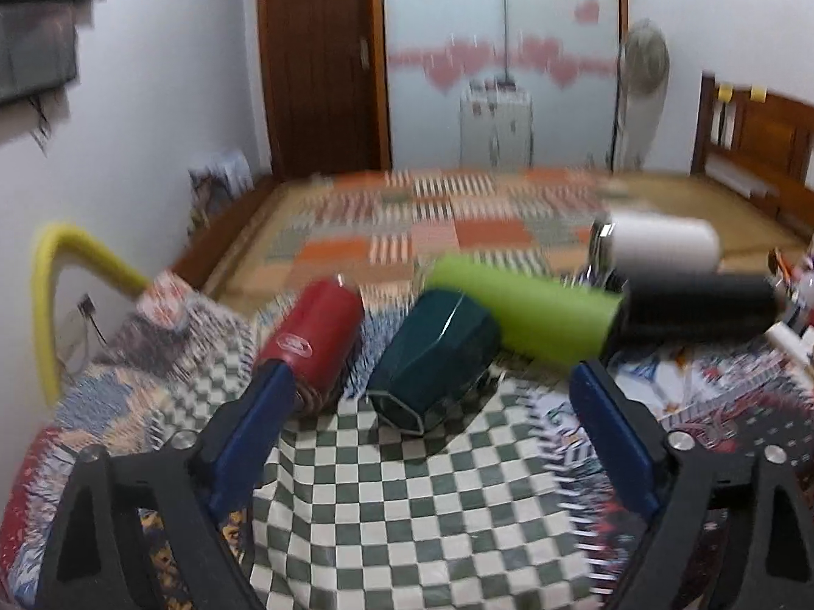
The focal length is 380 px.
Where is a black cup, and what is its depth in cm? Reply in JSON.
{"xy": [701, 310], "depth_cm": 25.7}
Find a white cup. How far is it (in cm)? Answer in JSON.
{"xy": [662, 243], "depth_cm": 31.2}
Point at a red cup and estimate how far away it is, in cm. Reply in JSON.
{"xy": [316, 337], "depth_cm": 24.9}
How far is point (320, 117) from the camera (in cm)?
254.3
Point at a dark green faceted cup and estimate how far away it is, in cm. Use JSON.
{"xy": [433, 359], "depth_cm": 22.2}
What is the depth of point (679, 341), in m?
0.281
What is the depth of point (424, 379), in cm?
21.5
